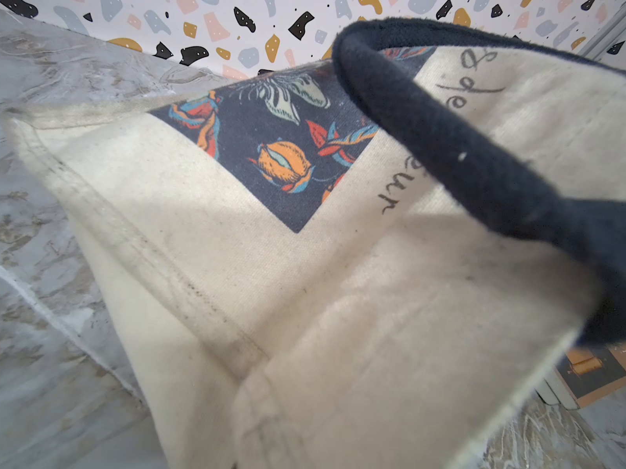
What's the depth to pixel column 332, row 15, in m?
Answer:
0.482 metres
From this vantage point, how far off is pixel column 80, row 159, in m?
Answer:
0.098 metres
Range to pixel column 53, row 362, in m?
Answer:
0.152 metres
Work out how far pixel column 332, row 15 is from pixel column 53, row 362. (Unit: m)
Answer:
0.582 metres
What's the z-distance of pixel column 250, row 122 from the camera, in m?
Answer:
0.119 metres
Quick one: depth of pixel column 48, row 359, in m?
Answer:
0.152 metres
Of pixel column 14, row 198 and pixel column 83, row 339, which sits deeper in the scene?
Answer:
pixel column 14, row 198
Give the 3D distance separating pixel column 83, row 339 and pixel column 48, row 359. (Unit: m)
Answer:
0.020 metres
